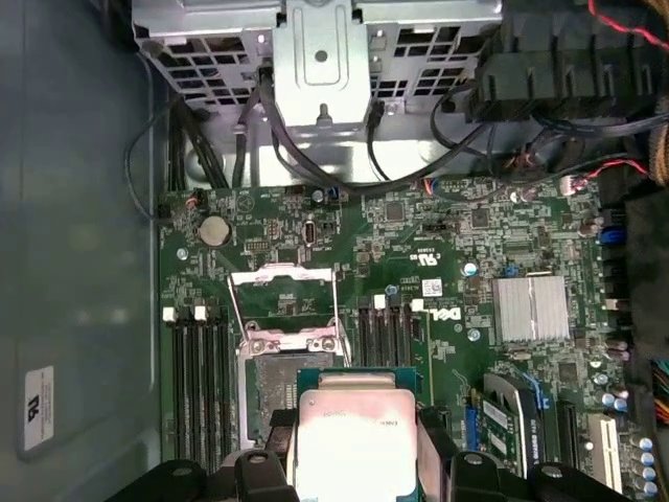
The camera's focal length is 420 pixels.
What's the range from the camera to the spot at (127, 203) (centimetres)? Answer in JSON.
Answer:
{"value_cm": 24.9}
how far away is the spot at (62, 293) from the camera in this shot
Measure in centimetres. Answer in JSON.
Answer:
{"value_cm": 18.6}
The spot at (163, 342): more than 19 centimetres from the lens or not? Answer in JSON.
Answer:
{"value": true}
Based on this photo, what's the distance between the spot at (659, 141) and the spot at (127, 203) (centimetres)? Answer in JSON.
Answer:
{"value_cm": 30.5}
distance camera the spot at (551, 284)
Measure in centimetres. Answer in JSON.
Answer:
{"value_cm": 27.0}
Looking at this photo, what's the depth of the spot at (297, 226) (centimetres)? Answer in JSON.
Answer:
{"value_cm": 28.5}
